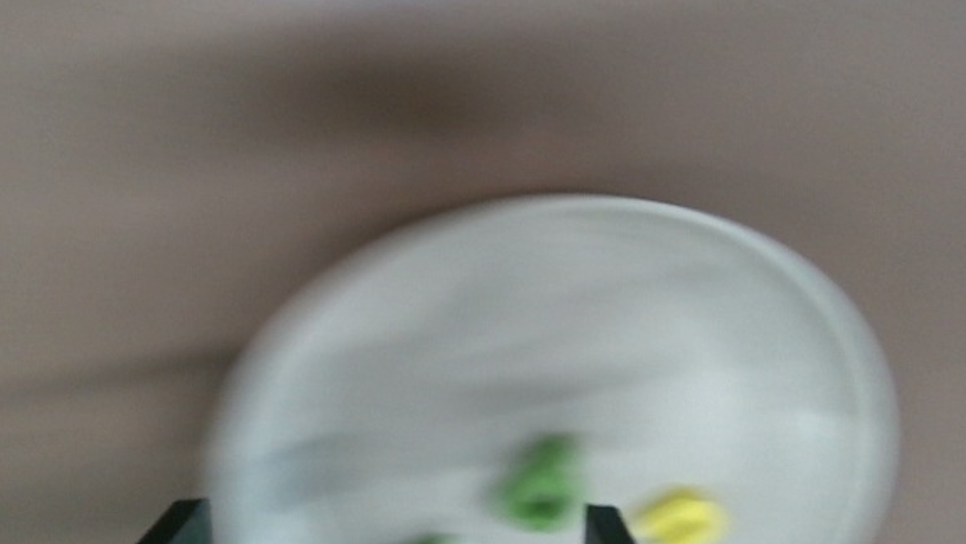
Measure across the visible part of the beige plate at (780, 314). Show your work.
Real size ≈ 23.1 cm
Edge pixels: (208, 480), (896, 398)
Size in pixels = √((896 − 208)² + (480 − 398)²) = 693 px
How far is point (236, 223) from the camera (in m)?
0.183
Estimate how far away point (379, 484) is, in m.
0.212
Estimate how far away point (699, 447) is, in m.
0.214
